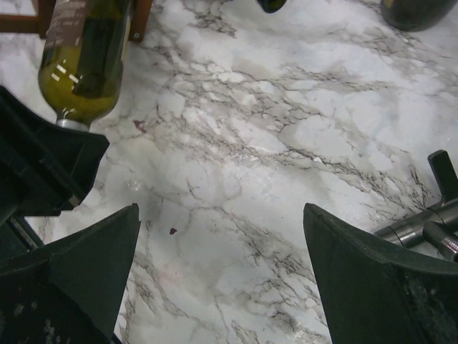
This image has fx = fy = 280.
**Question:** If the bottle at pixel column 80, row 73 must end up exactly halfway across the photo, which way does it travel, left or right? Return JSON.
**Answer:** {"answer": "right"}

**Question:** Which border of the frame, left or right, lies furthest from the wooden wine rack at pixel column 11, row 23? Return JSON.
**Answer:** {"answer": "right"}

